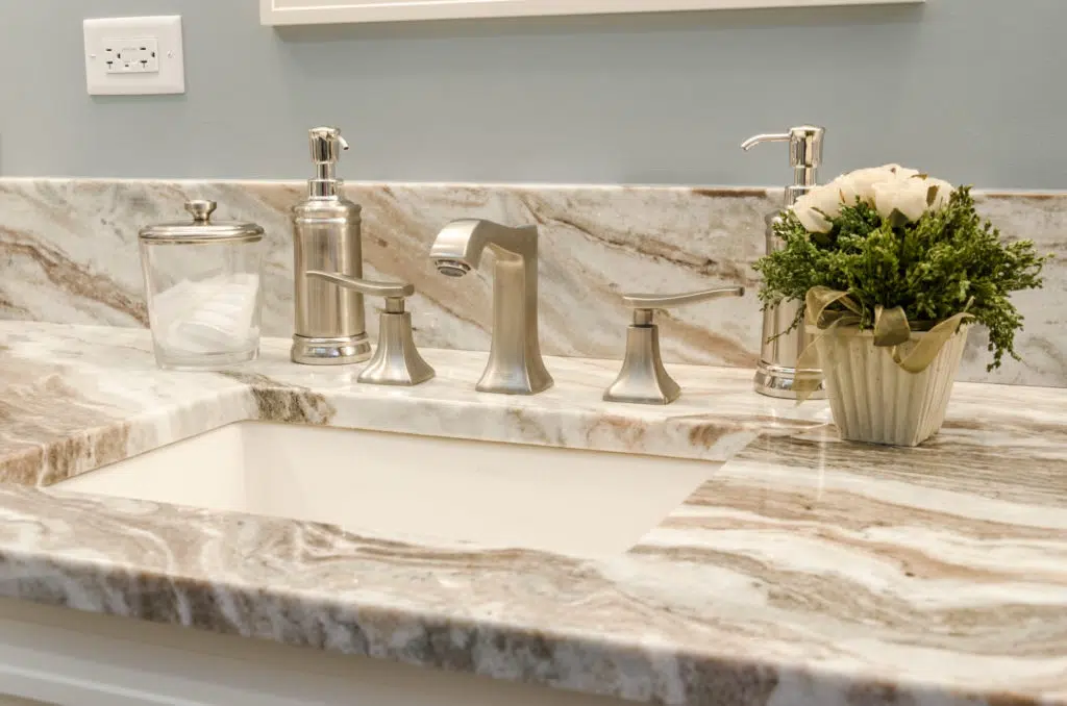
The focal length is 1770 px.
Which sits in front relative to the camera, the white outlet cover plate near (134, 79) or the second chrome soap pump near (785, 314)?
1: the white outlet cover plate
2: the second chrome soap pump
2: the second chrome soap pump
I want to know how far the burlap ribbon bow is from the camera.
1: 214 centimeters
2: 114 centimeters
3: 61 centimeters
2: 114 centimeters
What's the range from the camera to the ribbed ceramic pot?
1: 165 centimeters
2: 117 centimeters
2: 117 centimeters
I want to know how far the glass jar lid is from the camera.
1: 64 centimeters
2: 44 centimeters
3: 95 centimeters
4: 140 centimeters
4: 140 centimeters
What's the range from the camera to the glass jar?
1: 90 centimeters
2: 36 centimeters
3: 142 centimeters
4: 57 centimeters
3: 142 centimeters
The white outlet cover plate near (134, 79) is how far from the second chrome soap pump near (785, 314)?
1: 95 centimeters
2: 65 centimeters
2: 65 centimeters
What is the true 3D distance from the glass jar lid near (203, 228) to the ribbed ceramic pot near (886, 387)?
1: 353 centimeters
2: 56 centimeters
3: 191 centimeters
4: 103 centimeters
2: 56 centimeters
What's the camera's distance to pixel (684, 102)?
1: 64 centimeters
2: 141 centimeters
2: 141 centimeters
